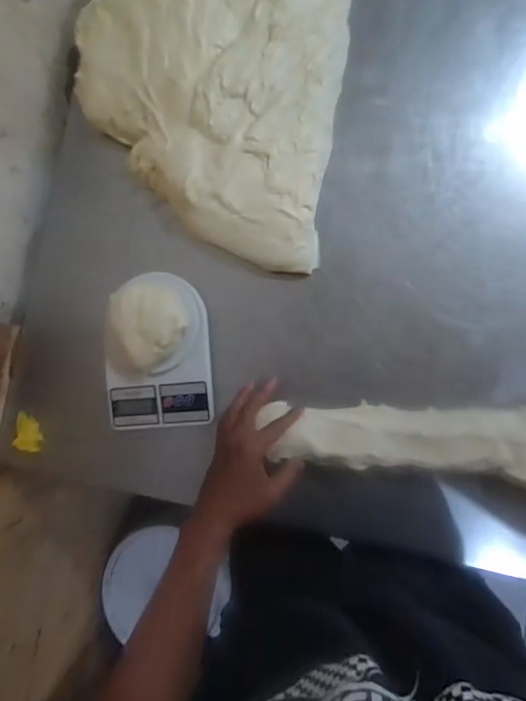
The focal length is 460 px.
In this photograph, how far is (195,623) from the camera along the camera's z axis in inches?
19.80

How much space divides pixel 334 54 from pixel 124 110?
0.315 meters

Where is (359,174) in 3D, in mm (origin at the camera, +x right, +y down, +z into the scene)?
(140, -256, 646)

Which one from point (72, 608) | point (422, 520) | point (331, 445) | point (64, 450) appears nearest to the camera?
point (331, 445)

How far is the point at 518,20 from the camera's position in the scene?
1.977 ft

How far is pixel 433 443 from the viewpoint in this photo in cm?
57.6

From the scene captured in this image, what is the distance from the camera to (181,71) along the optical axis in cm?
63.0

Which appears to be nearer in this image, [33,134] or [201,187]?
[201,187]

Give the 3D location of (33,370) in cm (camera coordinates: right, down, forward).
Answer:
(-37.8, 3.0, 78.5)

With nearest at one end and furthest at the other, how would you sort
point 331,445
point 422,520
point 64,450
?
point 331,445 < point 422,520 < point 64,450

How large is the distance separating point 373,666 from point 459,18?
30.42 inches

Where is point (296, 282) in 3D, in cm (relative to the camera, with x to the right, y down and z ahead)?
(4.8, -9.9, 66.0)

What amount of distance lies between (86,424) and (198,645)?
558 millimetres

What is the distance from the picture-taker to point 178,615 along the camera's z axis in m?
0.498

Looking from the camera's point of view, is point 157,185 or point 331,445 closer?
point 331,445

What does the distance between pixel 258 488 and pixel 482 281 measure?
40.3cm

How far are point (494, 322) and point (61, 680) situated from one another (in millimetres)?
1163

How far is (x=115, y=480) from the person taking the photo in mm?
1076

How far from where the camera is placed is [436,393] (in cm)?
62.5

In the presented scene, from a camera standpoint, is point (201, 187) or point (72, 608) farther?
point (72, 608)

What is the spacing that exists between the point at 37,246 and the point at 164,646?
59.4cm

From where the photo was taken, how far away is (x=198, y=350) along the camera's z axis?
0.657 metres

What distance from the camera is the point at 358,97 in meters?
0.646
